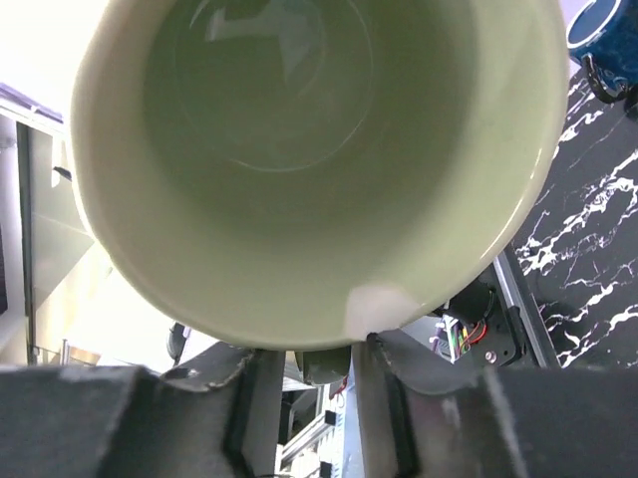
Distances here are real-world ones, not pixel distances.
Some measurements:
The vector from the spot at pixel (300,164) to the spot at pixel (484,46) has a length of 2.8 in.
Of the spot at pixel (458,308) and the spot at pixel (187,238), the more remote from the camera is the spot at pixel (458,308).
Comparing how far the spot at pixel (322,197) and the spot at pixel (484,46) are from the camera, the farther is the spot at pixel (322,197).
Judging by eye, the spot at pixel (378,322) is 3.9 in from the camera.
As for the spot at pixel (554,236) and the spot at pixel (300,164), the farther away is the spot at pixel (554,236).
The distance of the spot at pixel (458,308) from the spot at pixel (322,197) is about 17.2 in.
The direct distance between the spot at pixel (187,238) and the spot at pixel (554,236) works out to 19.8 in.
